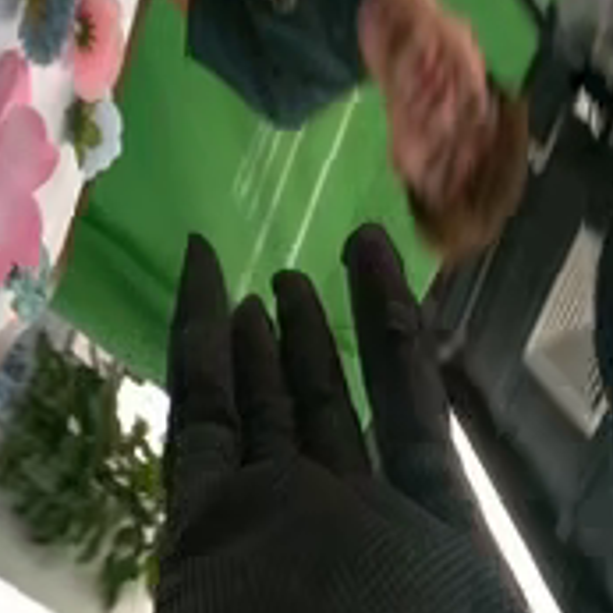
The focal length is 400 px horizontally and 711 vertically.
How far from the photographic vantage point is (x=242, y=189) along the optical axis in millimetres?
1465

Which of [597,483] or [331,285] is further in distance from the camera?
[597,483]

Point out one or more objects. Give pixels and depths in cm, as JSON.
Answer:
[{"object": "large pink artificial flower", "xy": [19, 168], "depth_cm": 20.6}, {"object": "smaller pink bloom", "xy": [97, 40], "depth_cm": 27.0}]

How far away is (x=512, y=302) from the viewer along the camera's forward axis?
2.735 metres

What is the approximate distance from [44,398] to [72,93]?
116.74 inches

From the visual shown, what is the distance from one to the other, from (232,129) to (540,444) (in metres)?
1.978

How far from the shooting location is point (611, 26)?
2.017 meters

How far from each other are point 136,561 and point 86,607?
1.167 ft

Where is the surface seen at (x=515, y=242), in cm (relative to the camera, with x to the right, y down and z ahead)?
(150.8, -26.1, 287.4)

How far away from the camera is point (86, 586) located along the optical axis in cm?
280.9

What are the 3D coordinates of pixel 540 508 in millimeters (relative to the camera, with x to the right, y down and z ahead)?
(1276, 619, 2211)

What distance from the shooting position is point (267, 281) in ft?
5.035

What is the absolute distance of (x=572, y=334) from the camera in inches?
82.08

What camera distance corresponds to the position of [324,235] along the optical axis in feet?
5.104

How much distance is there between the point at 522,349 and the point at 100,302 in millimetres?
2388

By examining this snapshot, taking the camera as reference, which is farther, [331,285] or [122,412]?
[122,412]

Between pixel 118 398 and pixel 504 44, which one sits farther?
pixel 118 398

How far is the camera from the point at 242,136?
143.6cm
